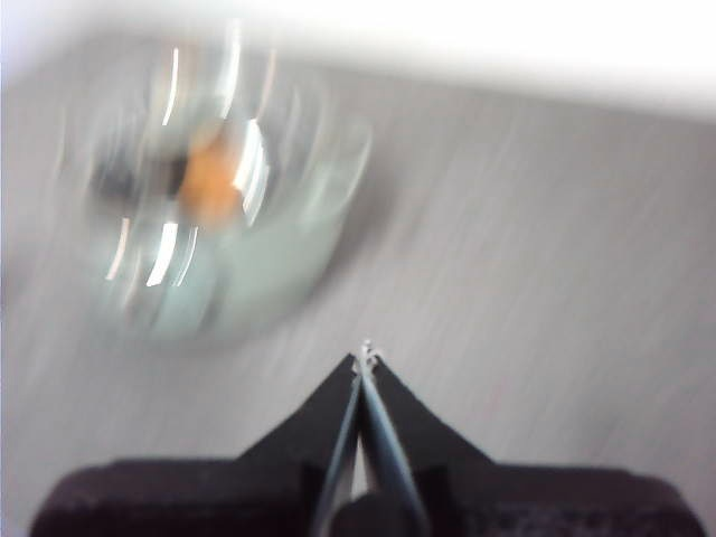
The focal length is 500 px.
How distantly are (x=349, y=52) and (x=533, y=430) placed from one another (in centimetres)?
62.5

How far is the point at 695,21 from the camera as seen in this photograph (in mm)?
646

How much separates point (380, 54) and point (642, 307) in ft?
1.744

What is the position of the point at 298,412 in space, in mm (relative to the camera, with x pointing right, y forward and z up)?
(-13, 96, -28)

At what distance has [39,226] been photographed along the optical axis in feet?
1.913

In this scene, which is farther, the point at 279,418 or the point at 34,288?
the point at 34,288

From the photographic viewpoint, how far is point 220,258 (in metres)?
0.419

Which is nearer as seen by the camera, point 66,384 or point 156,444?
point 156,444

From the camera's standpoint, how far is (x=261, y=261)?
17.38 inches

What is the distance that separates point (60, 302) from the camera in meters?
0.510

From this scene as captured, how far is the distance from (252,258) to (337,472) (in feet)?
1.178

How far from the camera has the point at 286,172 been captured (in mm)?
409

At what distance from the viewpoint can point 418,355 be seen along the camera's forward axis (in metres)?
0.458

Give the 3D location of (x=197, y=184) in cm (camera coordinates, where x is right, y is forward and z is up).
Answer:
(-18.4, 54.9, 9.0)

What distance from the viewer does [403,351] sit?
1.511ft

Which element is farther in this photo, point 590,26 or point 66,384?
point 590,26

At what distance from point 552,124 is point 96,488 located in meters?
0.703
